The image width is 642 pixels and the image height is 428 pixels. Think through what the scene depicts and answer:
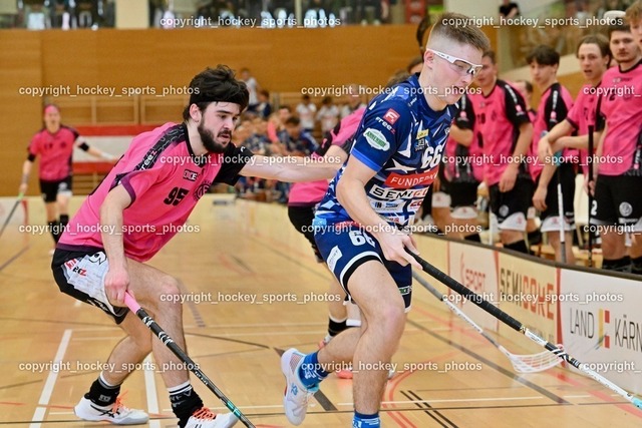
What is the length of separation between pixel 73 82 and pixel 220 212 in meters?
5.69

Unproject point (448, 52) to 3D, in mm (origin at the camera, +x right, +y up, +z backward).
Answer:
(561, 708, -4375)

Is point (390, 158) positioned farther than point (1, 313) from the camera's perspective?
No

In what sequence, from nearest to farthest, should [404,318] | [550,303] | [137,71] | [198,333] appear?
[404,318]
[550,303]
[198,333]
[137,71]

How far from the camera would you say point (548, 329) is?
7.05 m

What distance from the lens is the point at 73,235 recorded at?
5.02m

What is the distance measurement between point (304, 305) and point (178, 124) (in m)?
5.25

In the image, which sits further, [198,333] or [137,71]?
[137,71]

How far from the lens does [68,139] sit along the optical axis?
1616 cm

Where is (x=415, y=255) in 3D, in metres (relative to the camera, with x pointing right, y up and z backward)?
(0.40, -0.17, -4.21)

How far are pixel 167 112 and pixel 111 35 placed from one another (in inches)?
102

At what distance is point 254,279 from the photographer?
41.2 feet

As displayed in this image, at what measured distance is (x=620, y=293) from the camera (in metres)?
6.02

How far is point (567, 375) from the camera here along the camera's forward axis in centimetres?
654

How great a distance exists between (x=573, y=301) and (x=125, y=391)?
117 inches

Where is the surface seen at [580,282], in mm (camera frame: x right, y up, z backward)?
(1694, -446, -6516)

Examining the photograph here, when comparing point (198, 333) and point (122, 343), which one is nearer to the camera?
point (122, 343)

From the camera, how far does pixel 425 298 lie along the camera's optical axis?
9.95 meters

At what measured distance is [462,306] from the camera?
8.84 m

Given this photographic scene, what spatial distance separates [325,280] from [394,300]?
8.11 m

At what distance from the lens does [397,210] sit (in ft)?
15.4

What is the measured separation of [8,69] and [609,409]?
24.6m

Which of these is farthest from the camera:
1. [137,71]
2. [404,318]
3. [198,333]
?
[137,71]
